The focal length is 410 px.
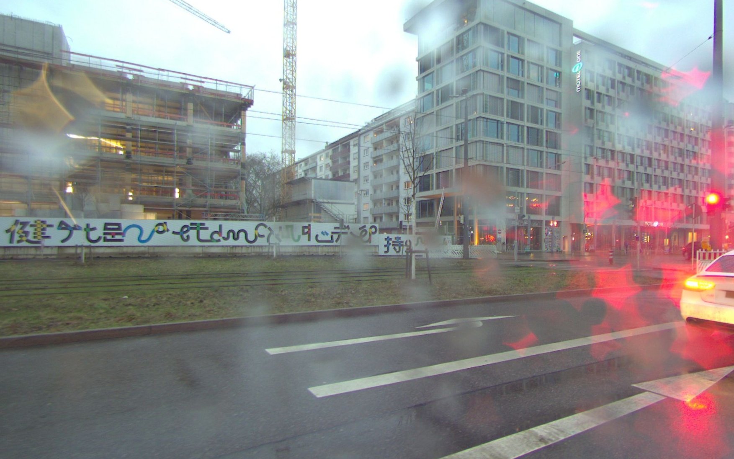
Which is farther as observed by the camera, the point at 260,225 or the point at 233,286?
the point at 260,225

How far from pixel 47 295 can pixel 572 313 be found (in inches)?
468

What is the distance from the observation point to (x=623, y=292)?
35.5 ft

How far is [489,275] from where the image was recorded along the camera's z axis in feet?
51.7

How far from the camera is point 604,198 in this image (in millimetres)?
67407

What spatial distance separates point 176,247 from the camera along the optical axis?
110 ft

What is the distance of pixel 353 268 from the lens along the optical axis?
61.7 ft

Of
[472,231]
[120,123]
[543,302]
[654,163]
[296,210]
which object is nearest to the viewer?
[543,302]

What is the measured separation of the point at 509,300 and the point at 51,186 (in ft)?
136

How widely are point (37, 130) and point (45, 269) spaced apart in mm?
26311

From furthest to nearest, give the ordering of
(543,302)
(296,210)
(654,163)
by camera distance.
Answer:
(654,163) > (296,210) > (543,302)

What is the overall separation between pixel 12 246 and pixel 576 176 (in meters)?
68.0

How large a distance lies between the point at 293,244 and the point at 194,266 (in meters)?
18.6

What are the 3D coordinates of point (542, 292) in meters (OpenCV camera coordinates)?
(4.33, 1.49, 10.21)

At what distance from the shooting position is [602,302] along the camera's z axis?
362 inches

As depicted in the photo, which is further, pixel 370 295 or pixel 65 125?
pixel 65 125

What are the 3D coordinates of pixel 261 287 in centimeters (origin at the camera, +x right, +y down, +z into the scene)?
(-307, 160, 1191)

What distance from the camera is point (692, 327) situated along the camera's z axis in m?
5.91

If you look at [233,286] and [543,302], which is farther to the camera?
[233,286]

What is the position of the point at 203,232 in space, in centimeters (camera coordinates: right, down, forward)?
(-1365, 27, 3440)

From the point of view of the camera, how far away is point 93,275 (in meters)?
14.8

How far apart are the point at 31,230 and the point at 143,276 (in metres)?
22.7

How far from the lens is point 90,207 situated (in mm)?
31968
